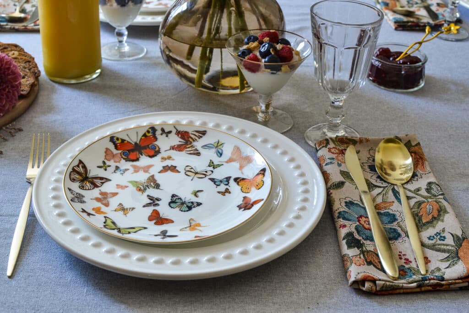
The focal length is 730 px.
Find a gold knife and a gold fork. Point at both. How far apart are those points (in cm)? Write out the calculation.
Gold knife: at (372, 215), depth ≈ 71.4 cm
Gold fork: at (27, 198), depth ≈ 72.8 cm
Difference in the image plane ≈ 34.0 cm
Depth difference = 72.8 − 71.4 = 1.4 cm
Distance = √(difference in the image plane² + depth difference²) = √(34.0² + 1.4²) = 34.0 cm
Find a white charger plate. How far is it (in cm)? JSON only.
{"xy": [203, 255], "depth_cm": 64.7}
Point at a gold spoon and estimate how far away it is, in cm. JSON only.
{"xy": [399, 175], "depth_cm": 77.6}
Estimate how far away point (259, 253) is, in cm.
64.8
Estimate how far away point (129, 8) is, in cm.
100.3
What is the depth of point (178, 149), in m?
0.798
